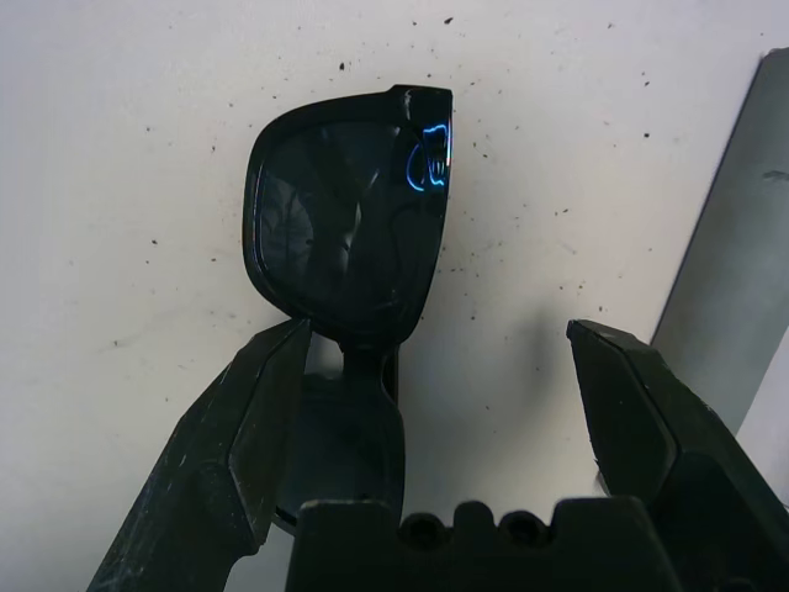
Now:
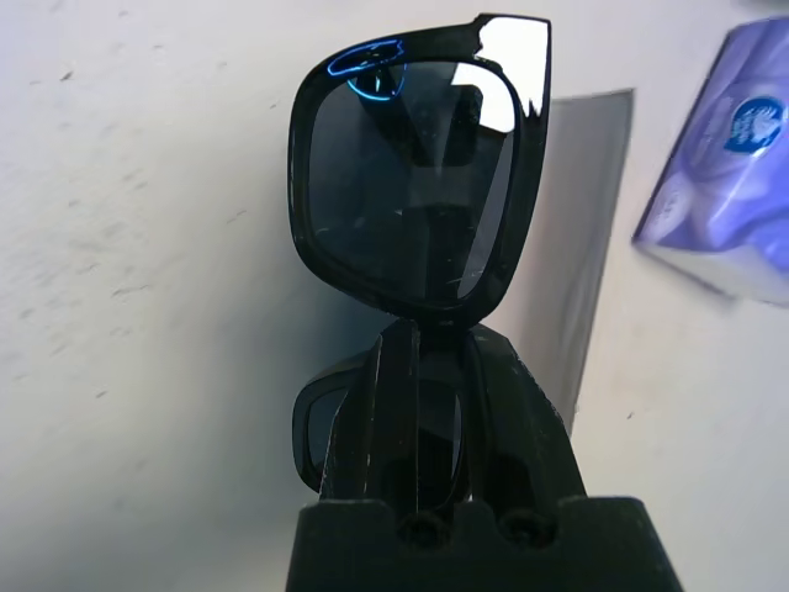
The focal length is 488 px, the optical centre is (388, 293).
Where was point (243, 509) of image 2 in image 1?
hidden
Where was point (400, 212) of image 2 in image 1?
moved
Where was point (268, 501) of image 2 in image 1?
hidden
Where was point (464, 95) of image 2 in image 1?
moved
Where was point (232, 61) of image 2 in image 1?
[639, 19]
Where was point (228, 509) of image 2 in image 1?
hidden
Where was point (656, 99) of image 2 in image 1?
out of view
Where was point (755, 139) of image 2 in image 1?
out of view
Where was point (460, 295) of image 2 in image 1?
moved
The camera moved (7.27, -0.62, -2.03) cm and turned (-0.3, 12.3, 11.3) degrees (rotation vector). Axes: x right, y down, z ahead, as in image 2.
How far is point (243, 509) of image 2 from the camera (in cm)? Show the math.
Same point in image 1: hidden, so can't triangulate
Estimated depth ≈ 20.4 cm
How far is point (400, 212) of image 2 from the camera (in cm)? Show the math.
Same point in image 1: it moved, so can't triangulate
Estimated depth ≈ 11.1 cm
